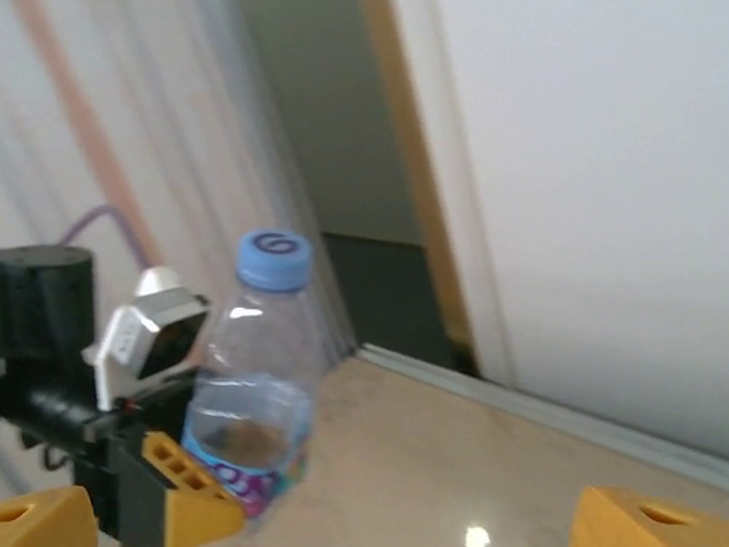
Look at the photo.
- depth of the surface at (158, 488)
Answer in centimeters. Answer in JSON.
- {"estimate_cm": 27.0}
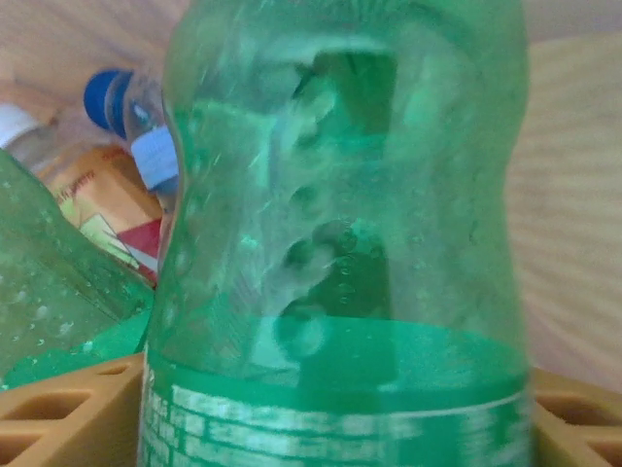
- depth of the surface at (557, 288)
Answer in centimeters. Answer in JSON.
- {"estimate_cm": 23.1}
